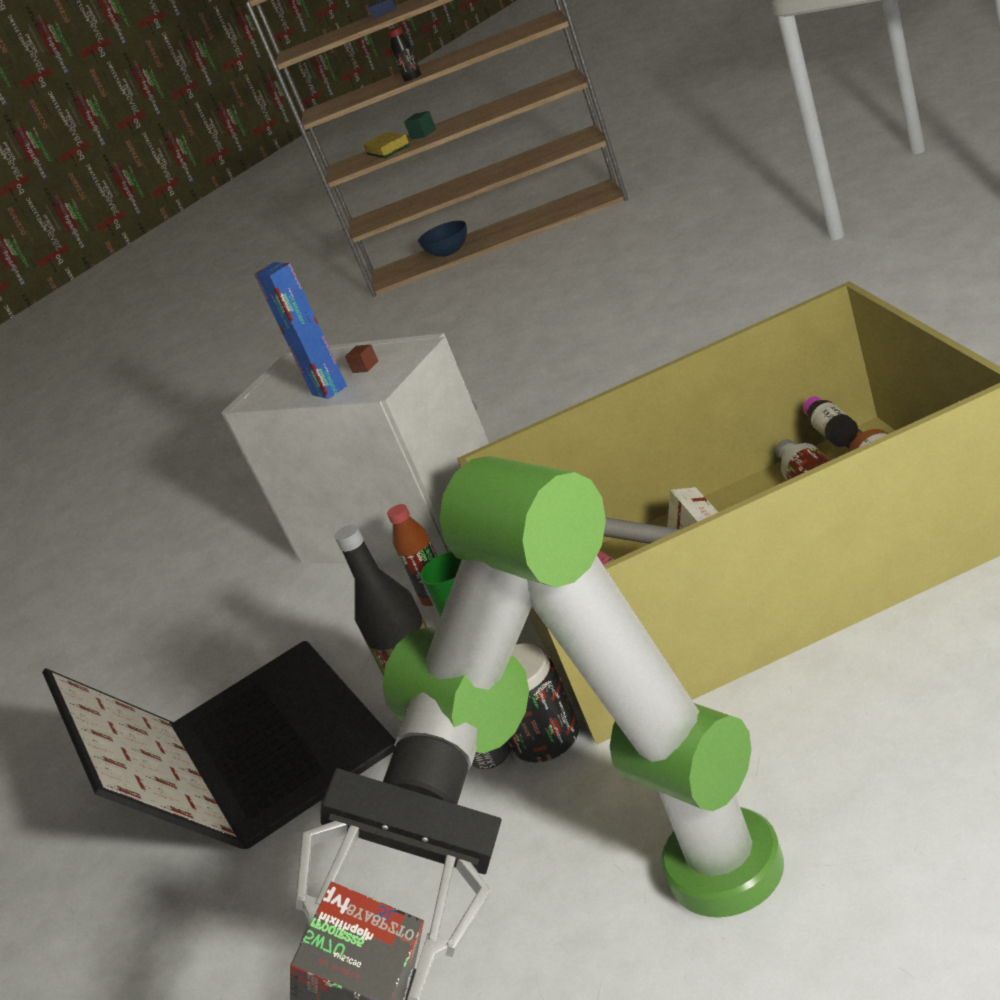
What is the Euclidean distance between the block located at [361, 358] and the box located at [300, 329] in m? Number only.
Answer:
0.11
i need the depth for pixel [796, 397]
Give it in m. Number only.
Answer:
1.85
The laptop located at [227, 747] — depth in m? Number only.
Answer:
1.76
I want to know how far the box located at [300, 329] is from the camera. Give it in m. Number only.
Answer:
1.85
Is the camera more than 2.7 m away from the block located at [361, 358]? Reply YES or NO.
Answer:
NO.
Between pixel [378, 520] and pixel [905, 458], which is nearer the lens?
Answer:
pixel [905, 458]
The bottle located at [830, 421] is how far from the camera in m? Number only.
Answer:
1.75
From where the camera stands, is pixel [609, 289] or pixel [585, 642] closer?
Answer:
pixel [585, 642]
